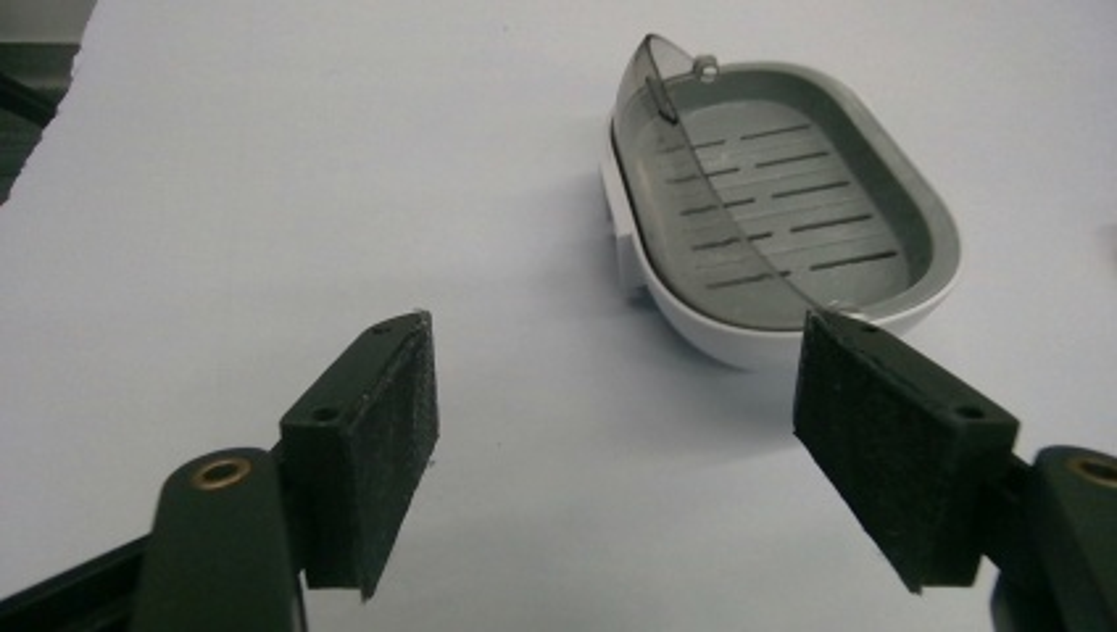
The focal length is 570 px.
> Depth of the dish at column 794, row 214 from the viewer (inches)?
7.2 in.
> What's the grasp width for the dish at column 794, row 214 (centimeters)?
10.3 cm.
